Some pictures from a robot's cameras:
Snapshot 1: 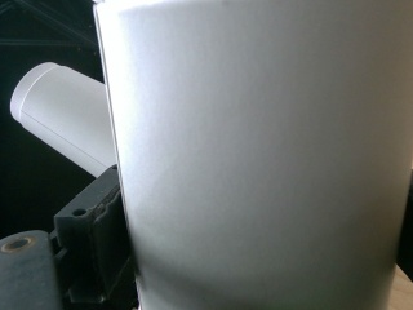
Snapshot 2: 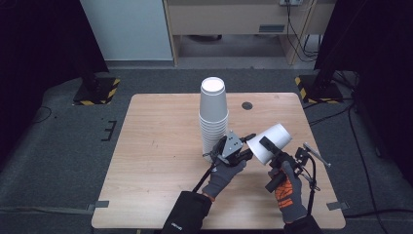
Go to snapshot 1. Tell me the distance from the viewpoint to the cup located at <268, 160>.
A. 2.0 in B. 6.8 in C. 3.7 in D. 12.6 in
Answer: A
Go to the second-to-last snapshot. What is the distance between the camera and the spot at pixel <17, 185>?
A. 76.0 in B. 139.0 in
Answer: A
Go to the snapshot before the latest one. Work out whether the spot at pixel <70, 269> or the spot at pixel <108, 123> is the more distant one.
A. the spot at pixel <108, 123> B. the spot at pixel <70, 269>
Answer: A
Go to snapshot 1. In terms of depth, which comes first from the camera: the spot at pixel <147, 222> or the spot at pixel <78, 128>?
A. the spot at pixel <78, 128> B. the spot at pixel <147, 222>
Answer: B
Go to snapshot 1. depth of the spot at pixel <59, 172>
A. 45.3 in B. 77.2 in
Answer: B
